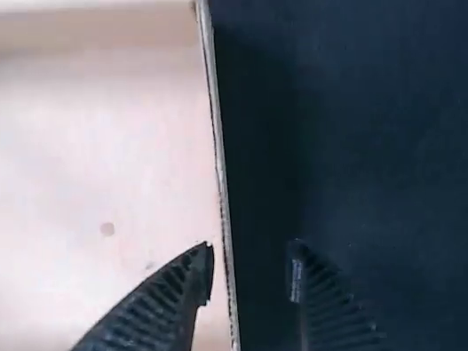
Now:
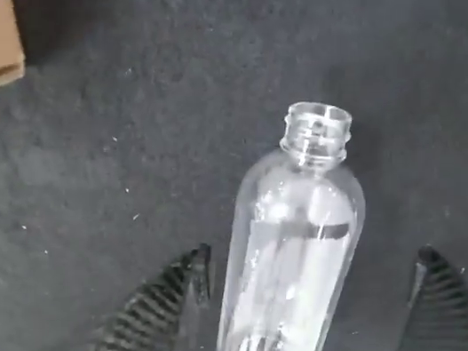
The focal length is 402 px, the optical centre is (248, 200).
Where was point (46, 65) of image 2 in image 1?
out of view
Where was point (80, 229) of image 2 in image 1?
out of view
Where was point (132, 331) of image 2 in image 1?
on the gripper
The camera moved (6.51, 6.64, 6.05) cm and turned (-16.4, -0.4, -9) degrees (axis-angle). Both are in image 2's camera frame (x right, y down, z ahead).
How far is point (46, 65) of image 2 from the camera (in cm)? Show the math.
In image 1: out of view, so can't triangulate
Estimated depth: about 13.7 cm
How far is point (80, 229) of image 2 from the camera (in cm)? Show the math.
In image 1: out of view, so can't triangulate
Estimated depth: about 16.8 cm
